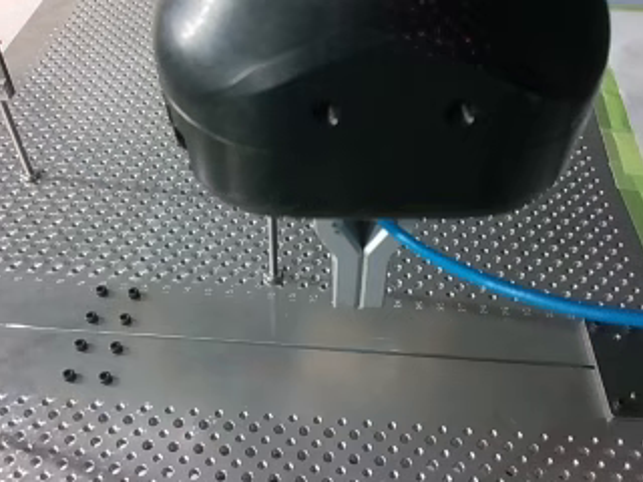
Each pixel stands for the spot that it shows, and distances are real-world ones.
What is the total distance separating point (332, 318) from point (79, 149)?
375mm

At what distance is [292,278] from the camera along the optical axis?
1.953ft

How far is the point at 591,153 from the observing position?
29.19 inches

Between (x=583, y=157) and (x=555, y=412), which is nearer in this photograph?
(x=555, y=412)

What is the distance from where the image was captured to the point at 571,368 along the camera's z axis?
20.98 inches

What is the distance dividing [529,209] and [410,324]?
21.4cm

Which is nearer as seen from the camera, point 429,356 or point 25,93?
point 429,356

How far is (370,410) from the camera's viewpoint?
49.9cm

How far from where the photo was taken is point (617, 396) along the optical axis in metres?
0.511

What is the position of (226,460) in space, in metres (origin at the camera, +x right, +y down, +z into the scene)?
(-0.073, 0.169, 0.463)

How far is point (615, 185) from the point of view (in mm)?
702

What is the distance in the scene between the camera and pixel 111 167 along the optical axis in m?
0.694

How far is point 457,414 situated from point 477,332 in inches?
3.48

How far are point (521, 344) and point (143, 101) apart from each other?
54.2 cm

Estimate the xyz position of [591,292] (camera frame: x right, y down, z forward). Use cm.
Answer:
(26.0, 5.0, 59.4)

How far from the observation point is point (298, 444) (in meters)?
0.475

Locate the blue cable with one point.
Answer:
(523, 296)

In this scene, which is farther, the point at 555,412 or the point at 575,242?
the point at 575,242
